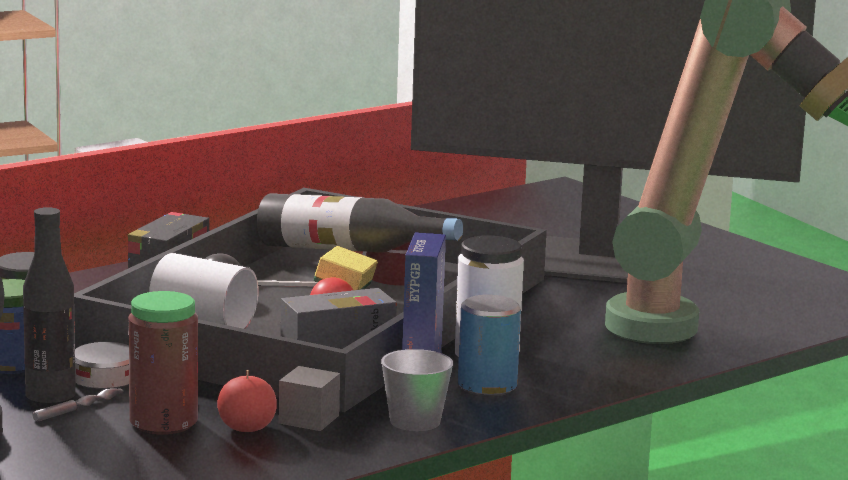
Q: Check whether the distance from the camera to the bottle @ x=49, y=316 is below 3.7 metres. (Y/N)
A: Y
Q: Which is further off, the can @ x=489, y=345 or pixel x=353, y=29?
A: My answer is pixel x=353, y=29.
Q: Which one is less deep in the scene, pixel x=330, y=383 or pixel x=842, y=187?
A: It's pixel x=330, y=383.
